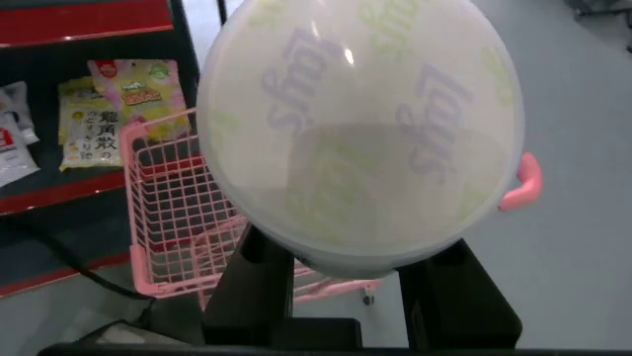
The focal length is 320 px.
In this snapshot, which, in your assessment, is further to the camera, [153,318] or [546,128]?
[546,128]

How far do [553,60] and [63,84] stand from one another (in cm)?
230.0

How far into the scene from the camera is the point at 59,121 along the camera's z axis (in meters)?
0.80

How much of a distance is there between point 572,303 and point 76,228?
1919 millimetres

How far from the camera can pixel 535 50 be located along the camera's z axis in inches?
73.83

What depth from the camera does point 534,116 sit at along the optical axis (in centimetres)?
169.9

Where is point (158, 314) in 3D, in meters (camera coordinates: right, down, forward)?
(-0.532, 0.468, 1.118)

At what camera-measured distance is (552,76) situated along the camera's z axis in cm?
181.6

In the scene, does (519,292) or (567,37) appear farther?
(567,37)

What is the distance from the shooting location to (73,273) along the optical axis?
3.519ft

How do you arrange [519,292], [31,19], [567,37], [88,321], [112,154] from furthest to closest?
[567,37]
[519,292]
[88,321]
[112,154]
[31,19]

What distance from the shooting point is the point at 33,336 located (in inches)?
40.67

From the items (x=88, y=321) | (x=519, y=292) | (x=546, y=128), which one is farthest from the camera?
(x=546, y=128)

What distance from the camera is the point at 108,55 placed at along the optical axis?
73.4cm

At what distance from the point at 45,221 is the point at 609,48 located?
2.92 meters

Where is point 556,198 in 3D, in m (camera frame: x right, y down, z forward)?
(1.143, 0.095, 1.534)

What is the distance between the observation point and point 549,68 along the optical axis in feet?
6.03

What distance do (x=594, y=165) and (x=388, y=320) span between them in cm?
133.0

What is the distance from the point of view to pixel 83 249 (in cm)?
107.2

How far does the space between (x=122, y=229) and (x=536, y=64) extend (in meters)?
2.20

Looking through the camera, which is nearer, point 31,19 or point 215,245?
point 31,19

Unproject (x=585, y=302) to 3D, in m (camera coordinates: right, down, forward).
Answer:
(1.134, 0.518, 1.364)

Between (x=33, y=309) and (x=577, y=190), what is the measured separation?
2.25 m
